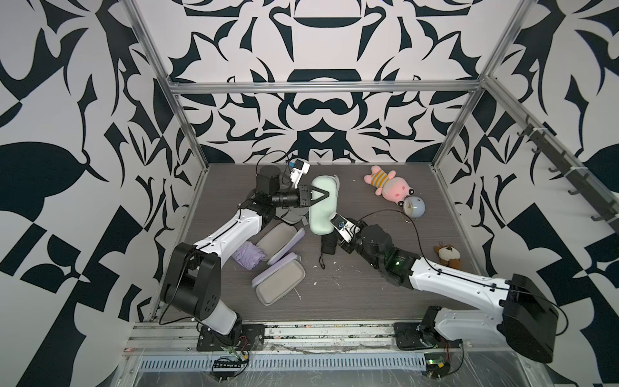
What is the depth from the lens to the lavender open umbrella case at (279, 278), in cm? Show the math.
Real span: about 18.8 cm
Edge pixels: (256, 295), (302, 262)
Span in the image = sqrt((302 - 256)^2 + (295 - 262)^2) = 57 px
Focal length: about 240 px
Depth = focal length * real span / span in the image = 240 * 18.8 / 57 = 79.2 cm
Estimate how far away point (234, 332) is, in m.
0.66
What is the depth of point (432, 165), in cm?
125.4
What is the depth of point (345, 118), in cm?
108.2
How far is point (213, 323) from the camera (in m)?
0.56
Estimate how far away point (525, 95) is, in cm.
76.5
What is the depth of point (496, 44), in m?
0.85
